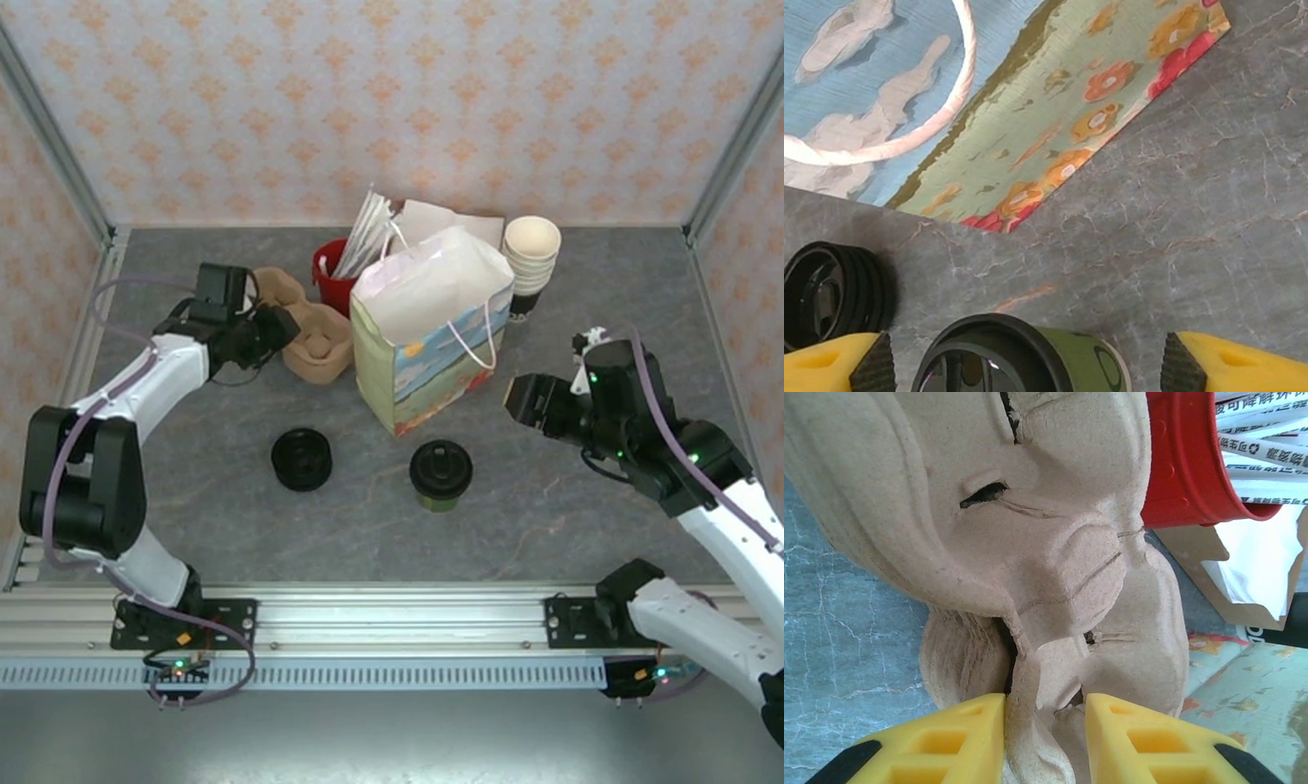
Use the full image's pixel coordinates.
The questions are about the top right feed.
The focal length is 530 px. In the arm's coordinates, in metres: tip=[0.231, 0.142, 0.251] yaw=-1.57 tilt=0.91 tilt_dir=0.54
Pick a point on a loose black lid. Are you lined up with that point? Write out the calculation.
Loose black lid: pixel (832, 298)
Where the gripper would land, going straight down: (1268, 329)
Error right in the picture ≈ -0.305 m
Error up in the picture ≈ 0.020 m
Picture right, in the arm's axes = (cos(yaw), sin(yaw)) = (cos(-1.57), sin(-1.57)) = (0.001, -1.000)
Picture up, in the arm's axes = (-sin(yaw), cos(yaw)) = (1.000, 0.001)
Move = error right × picture right + error up × picture up = -0.305 × (0.001, -1.000) + 0.020 × (1.000, 0.001) = (0.020, 0.305) m
Target = tip + move = (0.231, 0.142) + (0.020, 0.305) = (0.251, 0.447) m
Length of the move = √(0.020² + 0.305²) = 0.306 m
Lined up (within 0.02 m)? 0.306 ≥ 0.02, so no
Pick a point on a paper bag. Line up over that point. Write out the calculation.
Paper bag: pixel (926, 42)
Where the gripper would land, going straight down: (1268, 329)
Error right in the picture ≈ -0.084 m
Error up in the picture ≈ 0.113 m
Picture right, in the arm's axes = (cos(yaw), sin(yaw)) = (cos(-1.57), sin(-1.57)) = (0.001, -1.000)
Picture up, in the arm's axes = (-sin(yaw), cos(yaw)) = (1.000, 0.001)
Move = error right × picture right + error up × picture up = -0.084 × (0.001, -1.000) + 0.113 × (1.000, 0.001) = (0.113, 0.084) m
Target = tip + move = (0.231, 0.142) + (0.113, 0.084) = (0.344, 0.226) m
Length of the move = √(0.113² + 0.084²) = 0.141 m
Already lined up (within 0.02 m)? 0.141 ≥ 0.02, so no
